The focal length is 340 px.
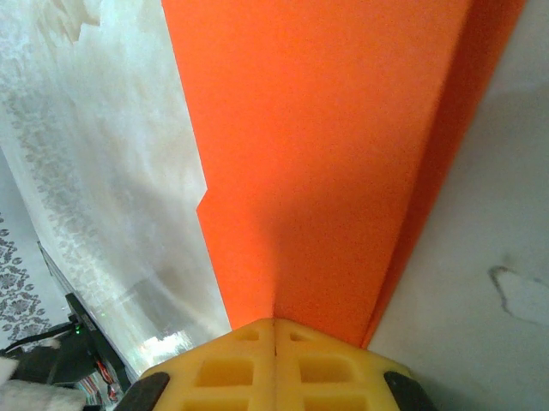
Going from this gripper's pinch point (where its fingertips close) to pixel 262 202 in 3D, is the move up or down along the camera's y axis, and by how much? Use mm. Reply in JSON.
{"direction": "up", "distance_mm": 37}

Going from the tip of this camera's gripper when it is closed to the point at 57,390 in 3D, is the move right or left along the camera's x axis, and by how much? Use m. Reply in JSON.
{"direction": "left", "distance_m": 0.067}

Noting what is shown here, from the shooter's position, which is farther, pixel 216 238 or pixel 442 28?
pixel 216 238

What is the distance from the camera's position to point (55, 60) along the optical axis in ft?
0.527

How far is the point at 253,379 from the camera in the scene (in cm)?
6.2

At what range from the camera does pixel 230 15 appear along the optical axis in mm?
66

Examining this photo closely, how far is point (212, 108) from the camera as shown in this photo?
0.081 metres

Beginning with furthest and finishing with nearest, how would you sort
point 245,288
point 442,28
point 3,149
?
1. point 3,149
2. point 245,288
3. point 442,28

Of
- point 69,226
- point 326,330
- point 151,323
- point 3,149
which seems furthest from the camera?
point 3,149

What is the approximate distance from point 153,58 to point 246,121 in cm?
4.1

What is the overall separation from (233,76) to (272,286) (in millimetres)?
52

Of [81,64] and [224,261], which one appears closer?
[224,261]

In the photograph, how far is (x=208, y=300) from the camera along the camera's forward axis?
0.410 feet

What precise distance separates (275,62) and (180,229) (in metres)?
0.076

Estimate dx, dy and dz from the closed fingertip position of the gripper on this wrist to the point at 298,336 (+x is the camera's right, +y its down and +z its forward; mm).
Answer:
(5, -5, -14)

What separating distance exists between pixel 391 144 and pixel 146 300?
0.179 metres

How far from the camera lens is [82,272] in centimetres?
34.0

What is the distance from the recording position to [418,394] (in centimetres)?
5.7

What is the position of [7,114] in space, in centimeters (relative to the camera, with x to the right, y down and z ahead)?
(-27.4, -9.8, 34.2)

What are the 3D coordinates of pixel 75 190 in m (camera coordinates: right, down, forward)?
(-0.137, -0.013, 0.230)

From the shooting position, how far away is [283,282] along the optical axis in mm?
84

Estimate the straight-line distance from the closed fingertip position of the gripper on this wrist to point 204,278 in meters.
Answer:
0.038

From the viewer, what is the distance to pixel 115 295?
25.4 cm

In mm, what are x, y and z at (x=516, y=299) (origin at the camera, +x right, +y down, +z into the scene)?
(33, 12, 46)

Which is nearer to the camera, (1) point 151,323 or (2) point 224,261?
(2) point 224,261

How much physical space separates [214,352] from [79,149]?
160 millimetres
